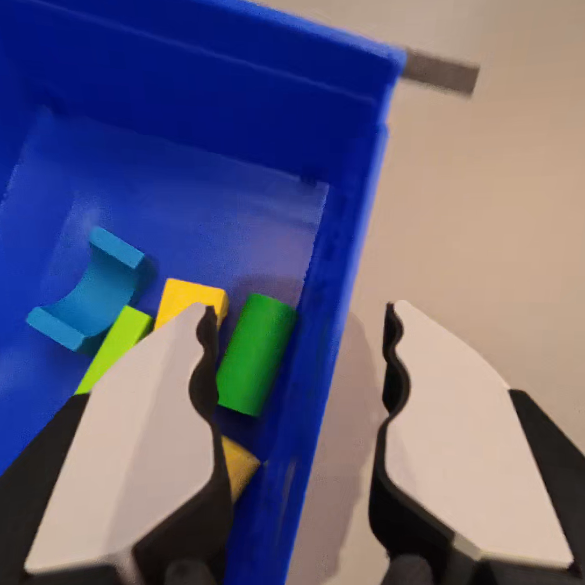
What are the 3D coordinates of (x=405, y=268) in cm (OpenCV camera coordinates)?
(7.2, -1.3, 27.1)

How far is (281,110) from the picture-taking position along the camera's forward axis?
230 mm

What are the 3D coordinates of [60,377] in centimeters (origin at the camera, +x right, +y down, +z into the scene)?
(-12.8, 4.9, 24.2)

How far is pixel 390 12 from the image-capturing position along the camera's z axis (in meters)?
0.316

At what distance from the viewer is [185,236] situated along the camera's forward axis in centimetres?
26.6

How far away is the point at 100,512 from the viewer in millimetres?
66

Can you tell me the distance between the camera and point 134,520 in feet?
0.212

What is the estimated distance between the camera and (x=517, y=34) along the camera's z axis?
31.8cm

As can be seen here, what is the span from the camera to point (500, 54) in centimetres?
31.4

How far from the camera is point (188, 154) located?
0.278m

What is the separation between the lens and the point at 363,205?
0.552ft
